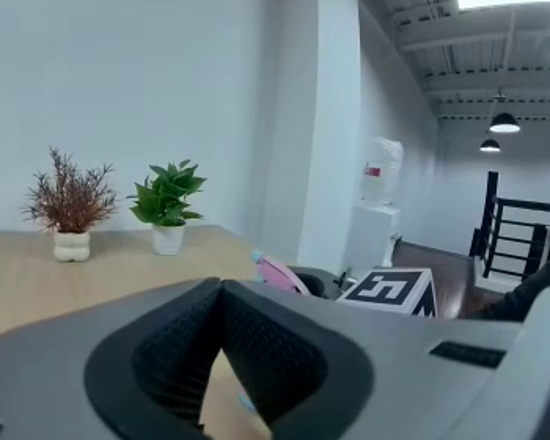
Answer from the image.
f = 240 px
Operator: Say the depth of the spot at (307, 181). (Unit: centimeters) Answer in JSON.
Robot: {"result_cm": 125.1}
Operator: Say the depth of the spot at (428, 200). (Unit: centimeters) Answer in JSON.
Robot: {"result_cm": 478.9}
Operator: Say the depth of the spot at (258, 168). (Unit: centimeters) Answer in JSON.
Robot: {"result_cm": 126.9}
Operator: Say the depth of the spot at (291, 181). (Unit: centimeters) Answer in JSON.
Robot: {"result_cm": 129.4}
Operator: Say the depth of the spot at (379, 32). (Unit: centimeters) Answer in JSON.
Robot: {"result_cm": 214.0}
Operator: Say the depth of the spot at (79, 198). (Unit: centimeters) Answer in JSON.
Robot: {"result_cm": 46.3}
